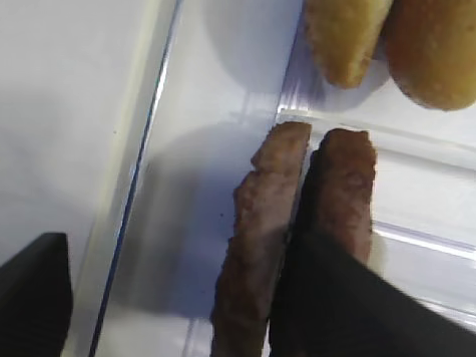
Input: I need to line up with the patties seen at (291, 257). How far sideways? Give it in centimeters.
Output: 2.9 centimetres right or so.
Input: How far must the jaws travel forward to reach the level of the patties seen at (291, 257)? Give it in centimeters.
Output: Around 1.0 centimetres forward.
